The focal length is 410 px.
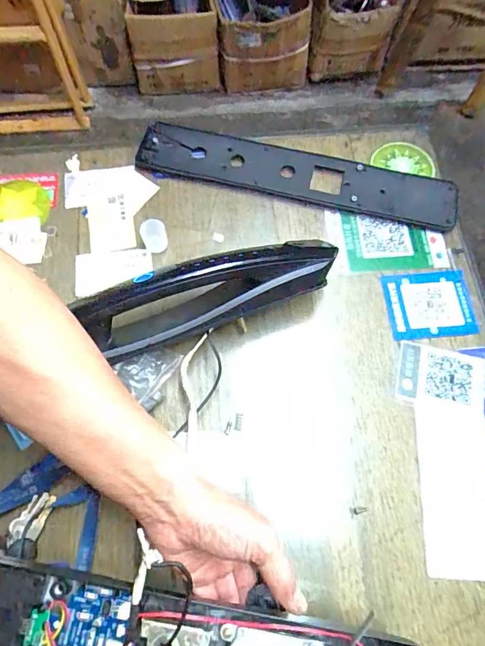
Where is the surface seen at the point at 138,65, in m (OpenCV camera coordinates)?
(-0.449, -1.112, 1.775)

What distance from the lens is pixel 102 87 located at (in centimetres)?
177.6

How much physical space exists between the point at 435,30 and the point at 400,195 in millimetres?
2409

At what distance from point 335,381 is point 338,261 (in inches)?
5.84

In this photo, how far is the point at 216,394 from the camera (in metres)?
0.438

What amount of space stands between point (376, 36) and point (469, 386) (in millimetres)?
2287

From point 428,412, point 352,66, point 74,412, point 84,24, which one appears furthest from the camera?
point 352,66

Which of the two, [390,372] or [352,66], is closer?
[390,372]

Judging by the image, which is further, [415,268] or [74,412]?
[415,268]

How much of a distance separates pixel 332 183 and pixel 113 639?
529 mm

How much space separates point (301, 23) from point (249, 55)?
0.850 ft

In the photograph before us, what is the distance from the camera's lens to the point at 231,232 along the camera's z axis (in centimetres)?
51.9

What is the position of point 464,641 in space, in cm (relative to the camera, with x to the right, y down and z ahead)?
(20.3, 29.1, 37.5)

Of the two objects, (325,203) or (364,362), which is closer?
(364,362)

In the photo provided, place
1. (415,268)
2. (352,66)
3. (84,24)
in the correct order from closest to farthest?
1. (415,268)
2. (84,24)
3. (352,66)

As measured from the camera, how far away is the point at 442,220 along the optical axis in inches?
21.21

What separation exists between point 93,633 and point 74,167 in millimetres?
510

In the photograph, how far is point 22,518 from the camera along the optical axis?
1.257 ft

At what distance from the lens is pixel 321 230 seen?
1.724 feet

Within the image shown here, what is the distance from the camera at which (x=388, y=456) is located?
1.401 ft

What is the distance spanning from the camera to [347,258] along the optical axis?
0.510 meters

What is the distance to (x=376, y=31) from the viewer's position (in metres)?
2.055

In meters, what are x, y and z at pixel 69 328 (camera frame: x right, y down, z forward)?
(-0.123, 0.004, 0.293)
